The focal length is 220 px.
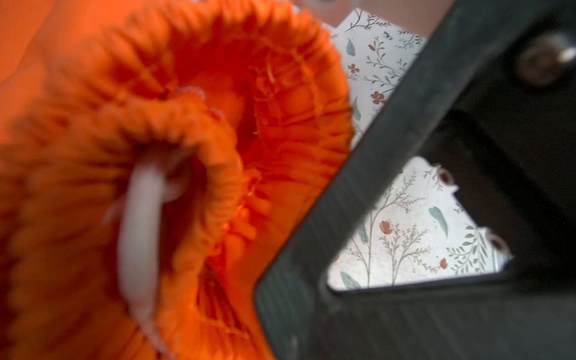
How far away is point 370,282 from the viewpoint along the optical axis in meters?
0.17

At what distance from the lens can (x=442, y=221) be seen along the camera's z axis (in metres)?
0.21

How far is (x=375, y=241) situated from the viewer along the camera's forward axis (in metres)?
0.18

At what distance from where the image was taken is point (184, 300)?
0.06 metres

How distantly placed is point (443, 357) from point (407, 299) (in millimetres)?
10

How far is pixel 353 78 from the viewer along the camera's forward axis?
259 mm

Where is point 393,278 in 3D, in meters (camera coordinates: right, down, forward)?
(0.084, 0.073, 0.174)

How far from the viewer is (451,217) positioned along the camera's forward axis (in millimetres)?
210

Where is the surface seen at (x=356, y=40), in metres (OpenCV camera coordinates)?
(0.089, -0.169, 0.288)

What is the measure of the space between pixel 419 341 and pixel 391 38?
0.36m

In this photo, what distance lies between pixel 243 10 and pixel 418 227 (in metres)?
0.21

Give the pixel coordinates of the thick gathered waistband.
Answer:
(211, 149)

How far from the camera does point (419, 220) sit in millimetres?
201

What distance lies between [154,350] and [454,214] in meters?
0.25

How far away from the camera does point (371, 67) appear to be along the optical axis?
273mm
